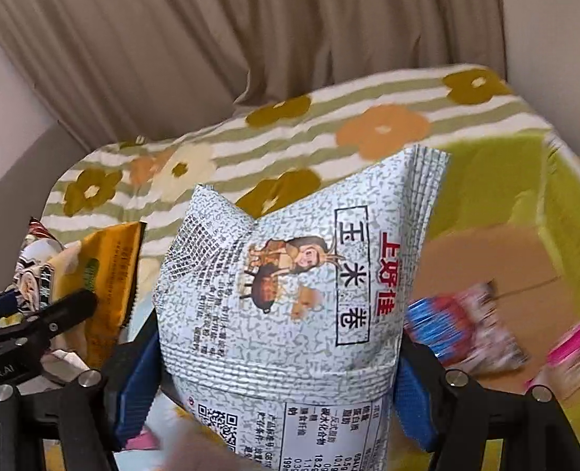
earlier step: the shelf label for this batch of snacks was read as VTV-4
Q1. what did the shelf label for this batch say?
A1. the shelf label said VTV-4.

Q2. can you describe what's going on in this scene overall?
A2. a black gripper is holding up a white snack bag with chinese writing and a cartoon figure on it. behind it there's a bed with a striped floral cover, a beige curtain, and an open yellow-green box with a few packets inside. another gripper at the left is by an orange and yellow bag.

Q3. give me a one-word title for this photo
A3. snacks

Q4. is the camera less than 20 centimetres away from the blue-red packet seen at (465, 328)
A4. no

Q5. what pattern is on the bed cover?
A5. green and cream stripes with big flowers

